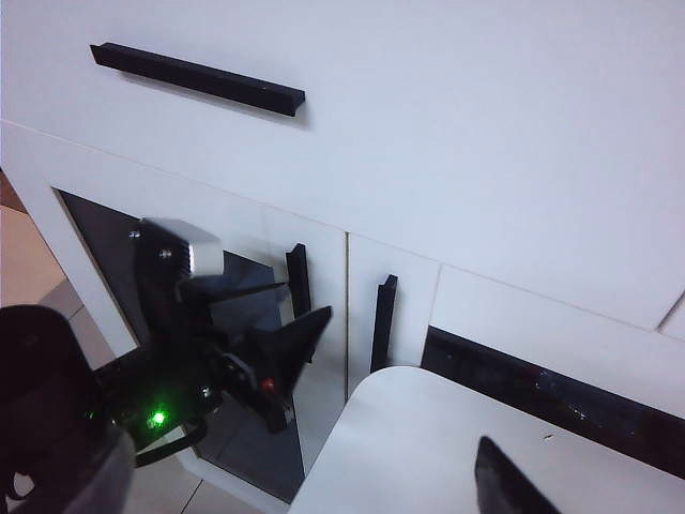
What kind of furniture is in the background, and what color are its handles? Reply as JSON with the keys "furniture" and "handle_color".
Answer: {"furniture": "white cabinet", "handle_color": "black"}
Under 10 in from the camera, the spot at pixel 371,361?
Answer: No
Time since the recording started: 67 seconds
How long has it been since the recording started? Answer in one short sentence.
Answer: It has been 67 seconds since the recording started.
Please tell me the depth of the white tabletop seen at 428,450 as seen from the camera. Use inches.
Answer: 13.6 in
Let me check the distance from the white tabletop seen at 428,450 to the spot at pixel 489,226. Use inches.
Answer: 6.7 in
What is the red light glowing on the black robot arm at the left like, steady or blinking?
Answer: The glowing light is green, not red.
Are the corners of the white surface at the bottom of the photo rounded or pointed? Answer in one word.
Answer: Rounded
